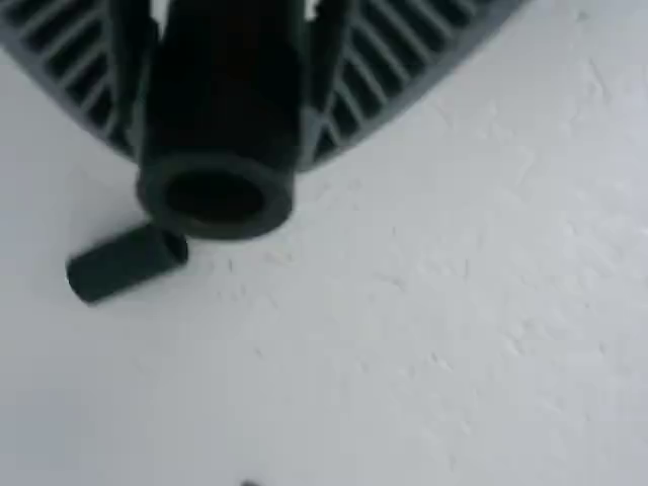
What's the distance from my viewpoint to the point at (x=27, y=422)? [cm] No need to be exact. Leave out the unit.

24

